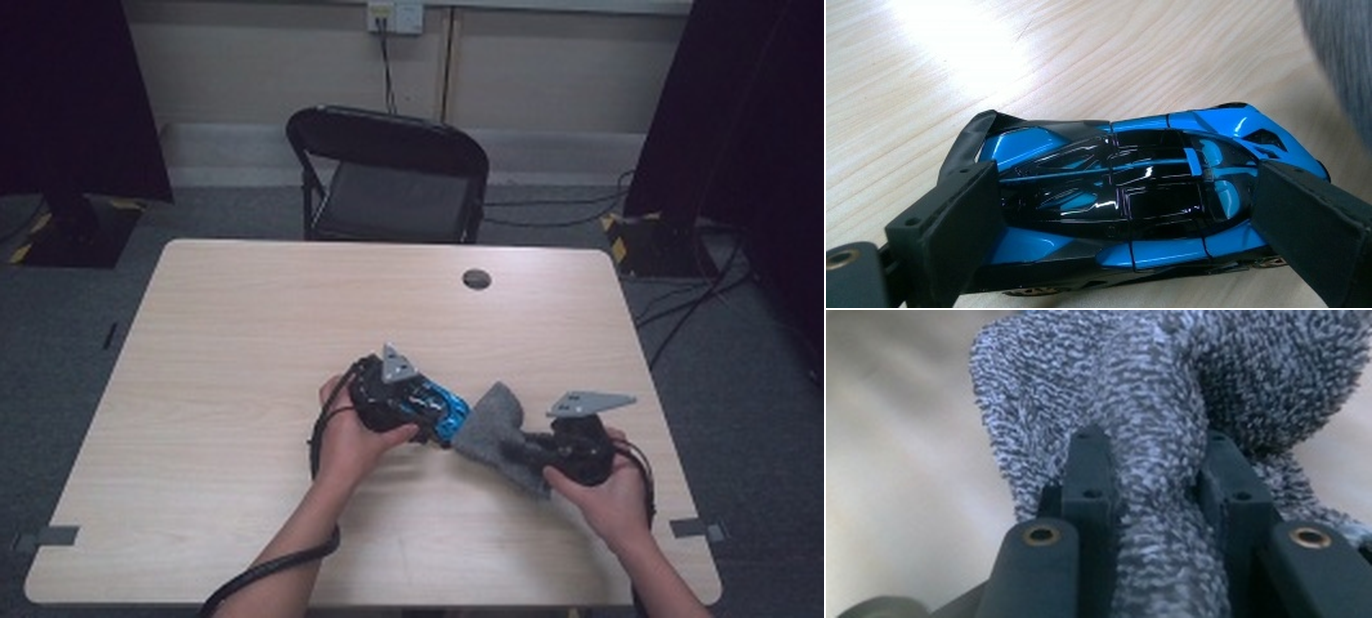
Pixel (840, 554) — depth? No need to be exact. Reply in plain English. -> 17 centimetres from the camera.
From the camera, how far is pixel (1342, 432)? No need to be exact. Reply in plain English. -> Looks like 16 centimetres.
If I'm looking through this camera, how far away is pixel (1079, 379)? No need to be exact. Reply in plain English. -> I'd estimate 10 centimetres.
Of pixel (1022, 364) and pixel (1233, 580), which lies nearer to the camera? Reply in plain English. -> Pixel (1233, 580) is closer.
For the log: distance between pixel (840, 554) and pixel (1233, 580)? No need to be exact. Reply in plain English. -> Around 15 centimetres, point to point.
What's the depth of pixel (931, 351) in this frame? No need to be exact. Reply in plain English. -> Estimated at 21 centimetres.
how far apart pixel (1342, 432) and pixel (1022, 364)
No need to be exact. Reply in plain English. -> approx 11 centimetres
